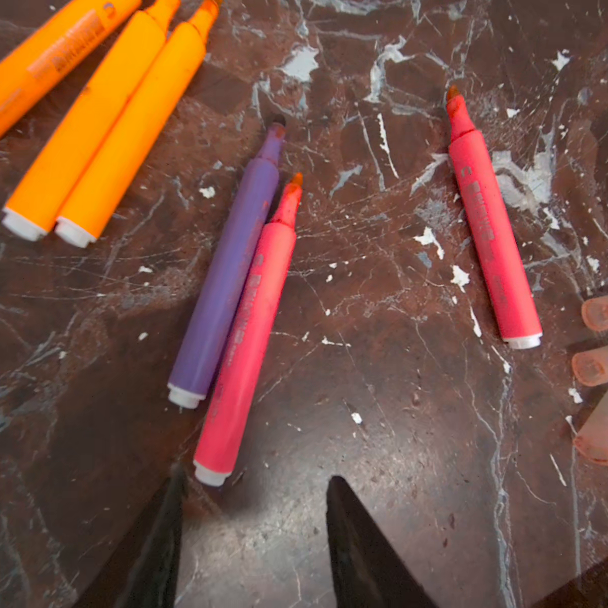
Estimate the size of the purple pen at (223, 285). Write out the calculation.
Physical span ≈ 12.3 cm
Opposite edges: (181, 406), (283, 119)
Span in the image = √((283 − 181)² + (406 − 119)²) = 305 px
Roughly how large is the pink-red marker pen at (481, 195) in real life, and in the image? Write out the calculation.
Physical span ≈ 12.3 cm
Opposite edges: (450, 87), (526, 348)
Span in the image = √((526 − 450)² + (348 − 87)²) = 272 px
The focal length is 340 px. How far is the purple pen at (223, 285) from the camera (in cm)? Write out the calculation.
Distance = focal length × physical span / span in the image = 340 × 12.3 / 305 = 13.7 cm
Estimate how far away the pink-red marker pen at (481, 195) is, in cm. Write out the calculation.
Distance = focal length × physical span / span in the image = 340 × 12.3 / 272 = 15.4 cm
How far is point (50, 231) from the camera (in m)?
0.138
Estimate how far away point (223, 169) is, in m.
0.153
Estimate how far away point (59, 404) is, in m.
0.131
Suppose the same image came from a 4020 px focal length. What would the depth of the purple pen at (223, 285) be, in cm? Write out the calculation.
Distance = focal length × physical span / span in the image = 4020 × 12.3 / 305 = 162.1 cm
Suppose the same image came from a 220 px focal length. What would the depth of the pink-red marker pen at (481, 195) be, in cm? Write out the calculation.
Distance = focal length × physical span / span in the image = 220 × 12.3 / 272 = 9.9 cm
